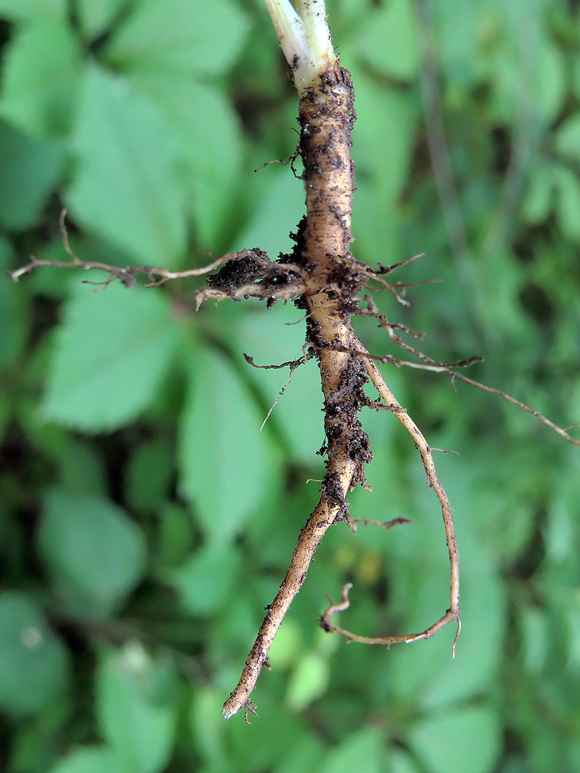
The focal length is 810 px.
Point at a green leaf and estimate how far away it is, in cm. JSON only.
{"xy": [128, 171], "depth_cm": 25.6}
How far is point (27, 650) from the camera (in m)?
0.310
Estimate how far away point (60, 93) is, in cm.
26.1
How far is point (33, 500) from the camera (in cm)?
34.0
